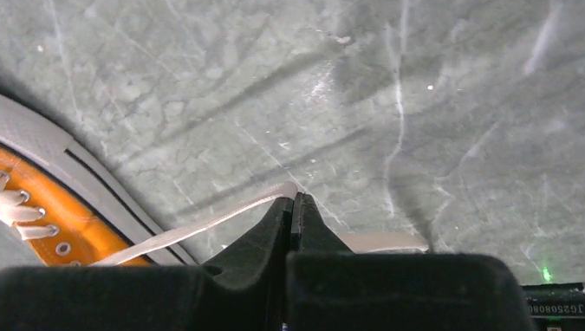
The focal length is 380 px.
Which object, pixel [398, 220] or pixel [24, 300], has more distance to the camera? pixel [398, 220]
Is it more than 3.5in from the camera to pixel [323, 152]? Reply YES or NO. YES
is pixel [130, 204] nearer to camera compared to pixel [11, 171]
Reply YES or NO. NO
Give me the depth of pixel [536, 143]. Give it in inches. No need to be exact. 6
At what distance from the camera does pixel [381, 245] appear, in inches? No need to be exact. 9
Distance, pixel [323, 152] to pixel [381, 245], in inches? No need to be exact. 3
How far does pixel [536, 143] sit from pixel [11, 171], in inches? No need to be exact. 11
